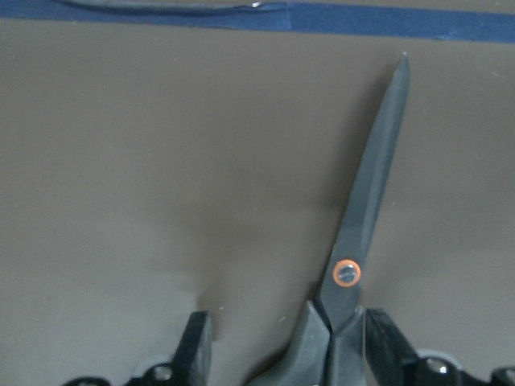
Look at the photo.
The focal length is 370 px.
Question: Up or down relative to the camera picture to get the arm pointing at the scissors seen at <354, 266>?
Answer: Up.

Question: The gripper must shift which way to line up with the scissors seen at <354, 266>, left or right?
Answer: Right.

